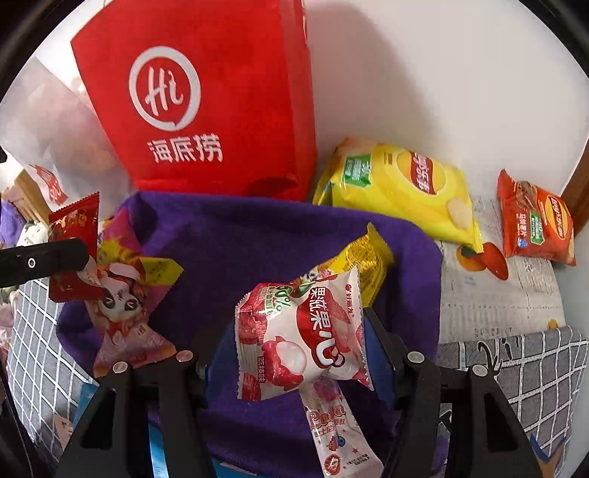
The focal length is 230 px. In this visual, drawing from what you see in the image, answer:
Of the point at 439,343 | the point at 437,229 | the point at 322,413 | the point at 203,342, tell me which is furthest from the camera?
the point at 437,229

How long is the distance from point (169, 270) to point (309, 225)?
13.4cm

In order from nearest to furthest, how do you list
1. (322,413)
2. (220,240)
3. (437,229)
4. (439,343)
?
1. (322,413)
2. (439,343)
3. (437,229)
4. (220,240)

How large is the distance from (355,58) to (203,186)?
0.711 ft

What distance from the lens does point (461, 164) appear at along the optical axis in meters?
0.25

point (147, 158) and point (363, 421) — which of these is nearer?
point (363, 421)

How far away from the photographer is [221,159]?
0.19 metres

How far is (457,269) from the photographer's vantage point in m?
0.19

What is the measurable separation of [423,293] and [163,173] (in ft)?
0.92

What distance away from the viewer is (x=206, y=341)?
82 mm

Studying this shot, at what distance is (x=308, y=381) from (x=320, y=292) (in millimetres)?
42

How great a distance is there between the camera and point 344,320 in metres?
0.10

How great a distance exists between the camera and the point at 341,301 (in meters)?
0.11

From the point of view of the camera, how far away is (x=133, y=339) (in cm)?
12.4

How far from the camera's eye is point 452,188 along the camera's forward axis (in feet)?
0.68

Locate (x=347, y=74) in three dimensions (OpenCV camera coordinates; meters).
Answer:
(0.058, -0.187, 0.208)

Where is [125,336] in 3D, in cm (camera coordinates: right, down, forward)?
(-12.0, 6.6, 12.0)

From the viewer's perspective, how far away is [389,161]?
0.22m

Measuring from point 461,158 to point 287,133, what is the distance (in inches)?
9.65

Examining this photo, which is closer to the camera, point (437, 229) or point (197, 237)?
point (437, 229)

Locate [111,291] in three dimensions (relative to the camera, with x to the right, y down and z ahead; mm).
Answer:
(-132, 35, 124)

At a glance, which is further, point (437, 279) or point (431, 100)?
point (431, 100)

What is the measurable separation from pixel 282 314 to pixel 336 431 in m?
0.07
